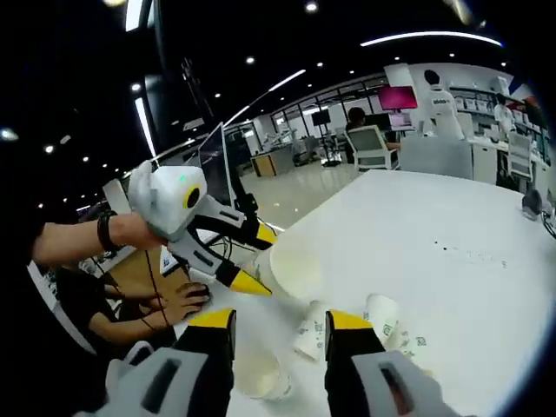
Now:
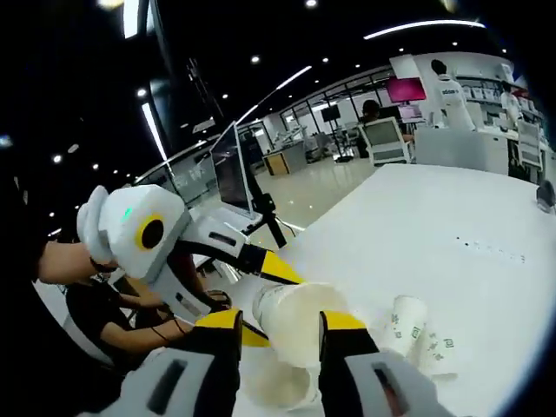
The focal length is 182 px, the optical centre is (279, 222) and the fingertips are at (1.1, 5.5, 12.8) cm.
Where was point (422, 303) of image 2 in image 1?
[394, 302]
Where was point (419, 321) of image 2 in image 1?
[391, 319]
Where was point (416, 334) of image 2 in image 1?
[388, 331]
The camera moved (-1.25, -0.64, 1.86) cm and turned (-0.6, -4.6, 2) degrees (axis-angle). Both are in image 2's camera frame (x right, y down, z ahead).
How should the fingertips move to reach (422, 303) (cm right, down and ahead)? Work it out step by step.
Same point in image 1: (394, 302)
Lens distortion: too large to triangulate
Depth by eye ≈ 18.4 cm
Right of the camera ≈ 20.8 cm
Down from the camera ≈ 11.8 cm
Offset = (right, down, depth) - fingertips = (20.8, 11.8, 18.4) - (1.1, 5.5, 12.8) = (19.7, 6.3, 5.6) cm
Between the fingers? no
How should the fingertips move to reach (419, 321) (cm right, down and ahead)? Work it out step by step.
Same point in image 1: (391, 319)
Lens distortion: too large to triangulate
Depth by eye ≈ 16.9 cm
Right of the camera ≈ 19.5 cm
Down from the camera ≈ 13.8 cm
Offset = (right, down, depth) - fingertips = (19.5, 13.8, 16.9) - (1.1, 5.5, 12.8) = (18.4, 8.3, 4.1) cm
Between the fingers? no
